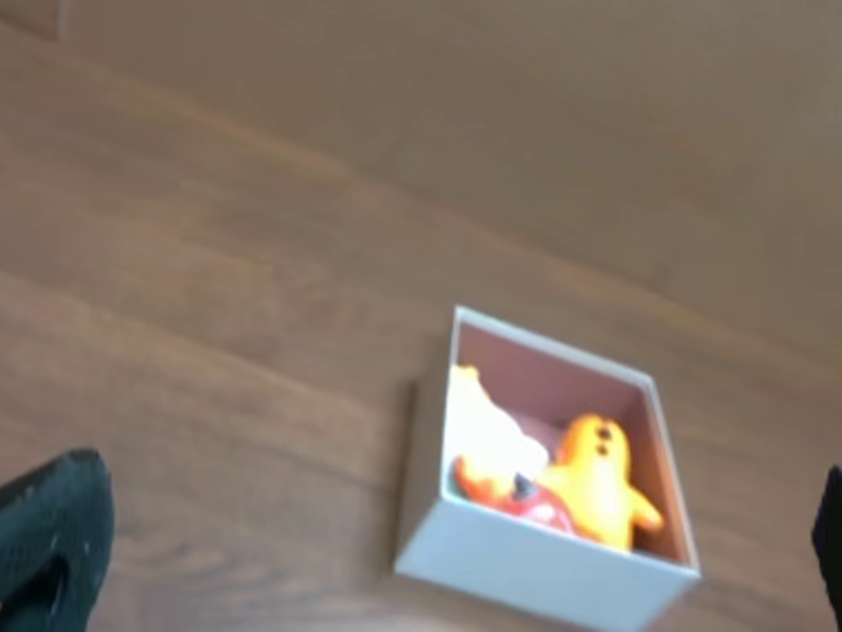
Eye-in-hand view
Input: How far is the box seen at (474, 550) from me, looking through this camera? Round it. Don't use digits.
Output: forty-eight centimetres
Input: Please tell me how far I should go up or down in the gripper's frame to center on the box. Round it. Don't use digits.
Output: down by thirty-three centimetres
